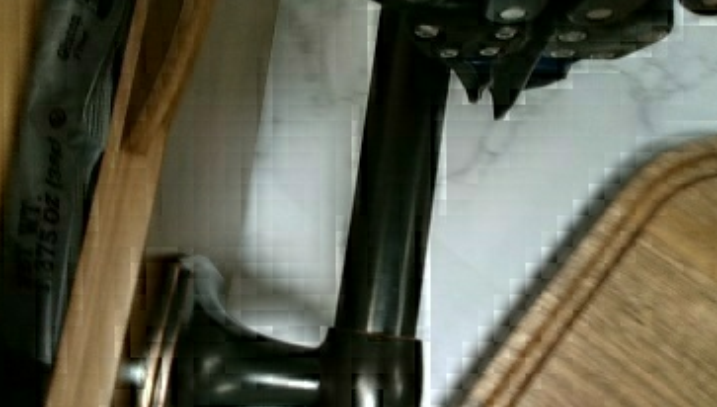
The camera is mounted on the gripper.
**At what distance from the camera does the packet at [50, 176] appear? No need to be exact.**
About 0.12 m.

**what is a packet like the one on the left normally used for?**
it's normally used to hold and protect a small amount of some product.

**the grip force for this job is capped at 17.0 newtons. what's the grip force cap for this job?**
17.0 newtons

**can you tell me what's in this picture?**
a shiny black pole joined to a dark base stands in front of a white marbled surface, with a printed packet and a strip of wood on the left, a rounded wooden piece on the right and dark riveted parts at the top.

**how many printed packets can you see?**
there is one printed packet.

